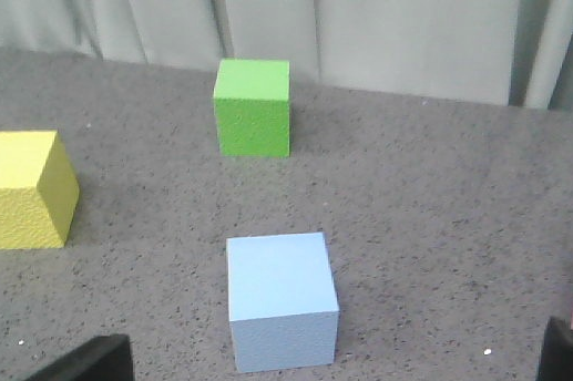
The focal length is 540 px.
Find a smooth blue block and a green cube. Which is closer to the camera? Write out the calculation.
Smooth blue block: at (283, 307), depth ≈ 30.0 cm
Green cube: at (251, 93), depth ≈ 44.3 cm
Compare the depths: 30.0 < 44.3
Closer: smooth blue block
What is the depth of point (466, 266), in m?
0.407
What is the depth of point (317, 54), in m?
0.551
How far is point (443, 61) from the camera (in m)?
0.539
